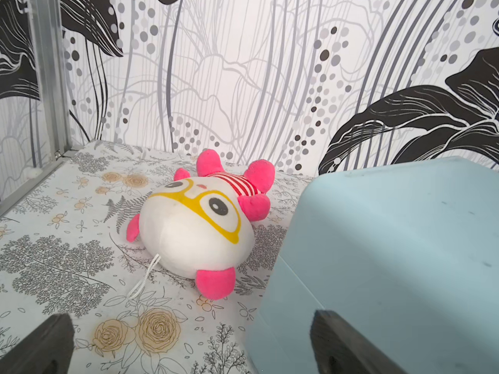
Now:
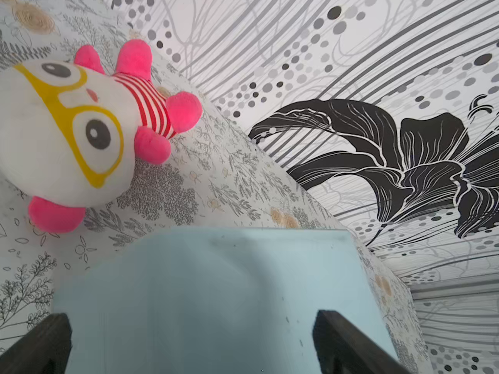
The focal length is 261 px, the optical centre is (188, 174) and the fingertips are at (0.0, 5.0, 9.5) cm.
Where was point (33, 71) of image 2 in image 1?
[164, 191]
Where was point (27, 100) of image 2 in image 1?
[169, 205]
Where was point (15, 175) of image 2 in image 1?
[182, 257]
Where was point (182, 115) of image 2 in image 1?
[261, 176]
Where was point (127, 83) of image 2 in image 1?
[215, 175]
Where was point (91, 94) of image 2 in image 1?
[201, 186]
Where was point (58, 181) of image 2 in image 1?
[209, 249]
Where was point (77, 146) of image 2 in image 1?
[210, 218]
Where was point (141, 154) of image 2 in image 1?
[249, 215]
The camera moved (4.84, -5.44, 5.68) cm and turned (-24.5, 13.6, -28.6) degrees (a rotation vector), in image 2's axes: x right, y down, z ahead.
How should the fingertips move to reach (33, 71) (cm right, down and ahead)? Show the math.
Match in image 1: (164, 191)
Lens distortion: small
With the camera's turn undone = (164, 191) rotated by (24.5, -13.6, 28.6) degrees = (120, 44)
Shift in x = 120 - 33 = 87 px
Pixels from centre = 120 - 188 = -68 px
Depth = (focal length × move right - pixels from centre × move ahead) / shift = (261 × 4.84 - (-68) × 5.68) / 87 = (1263.24 - (-386.24)) / 87 = 1649.48 / 87 = 19.0 cm
Right of the camera ≈ -11.3 cm
Down from the camera ≈ -7.1 cm
From the fingertips = (right, down, depth) - fingertips = (-11.3, -7.1, 19.0) - (0.0, 5.0, 9.5) = (-11.3, -12.1, 9.5) cm
Between the fingers? no
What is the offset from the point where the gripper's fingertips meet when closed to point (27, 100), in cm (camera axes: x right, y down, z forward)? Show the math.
Match in image 1: (169, 205)
Lens distortion: small
With the camera's turn undone = (169, 205) rotated by (24.5, -13.6, 28.6) degrees = (119, 62)
Shift in x = 119 - 27 = 92 px
Pixels from centre = 119 - 188 = -69 px
Depth = (focal length × move right - pixels from centre × move ahead) / shift = (261 × 4.84 - (-69) × 5.68) / 92 = (1263.24 - (-391.92)) / 92 = 1655.16 / 92 = 18.0 cm
Right of the camera ≈ -11.1 cm
Down from the camera ≈ -4.8 cm
From the fingertips = (right, down, depth) - fingertips = (-11.1, -4.8, 18.0) - (0.0, 5.0, 9.5) = (-11.1, -9.8, 8.5) cm
Between the fingers? no
